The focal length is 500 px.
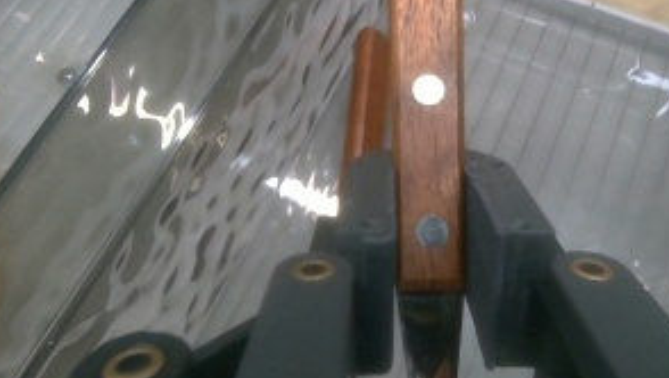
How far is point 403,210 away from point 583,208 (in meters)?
0.120

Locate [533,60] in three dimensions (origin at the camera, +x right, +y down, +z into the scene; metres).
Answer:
(0.084, -0.054, 0.198)

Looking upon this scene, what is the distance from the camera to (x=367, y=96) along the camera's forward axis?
18.1cm

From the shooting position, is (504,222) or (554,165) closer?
(504,222)

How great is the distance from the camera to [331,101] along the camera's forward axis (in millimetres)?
199

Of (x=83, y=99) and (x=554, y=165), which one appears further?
(x=554, y=165)

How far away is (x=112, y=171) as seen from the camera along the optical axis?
153 mm

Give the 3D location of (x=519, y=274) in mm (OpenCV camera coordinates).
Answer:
(27, 12, 70)

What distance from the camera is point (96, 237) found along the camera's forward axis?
0.522 ft

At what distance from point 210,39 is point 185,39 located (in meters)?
0.014

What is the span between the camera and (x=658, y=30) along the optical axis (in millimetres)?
191

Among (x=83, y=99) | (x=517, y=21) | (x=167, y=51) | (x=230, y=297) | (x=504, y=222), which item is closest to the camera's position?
(x=504, y=222)

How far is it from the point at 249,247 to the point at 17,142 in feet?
0.359

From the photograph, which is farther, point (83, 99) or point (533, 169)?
point (533, 169)

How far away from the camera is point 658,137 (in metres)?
0.181

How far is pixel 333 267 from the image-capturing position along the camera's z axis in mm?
70

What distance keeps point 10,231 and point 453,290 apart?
4.22 inches

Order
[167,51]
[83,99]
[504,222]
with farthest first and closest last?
1. [167,51]
2. [83,99]
3. [504,222]

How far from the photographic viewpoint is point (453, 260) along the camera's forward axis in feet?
0.286

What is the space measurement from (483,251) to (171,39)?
0.381 feet

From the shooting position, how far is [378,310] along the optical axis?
7.5cm

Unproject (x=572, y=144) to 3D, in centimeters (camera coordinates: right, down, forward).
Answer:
(9.3, -1.7, 18.5)
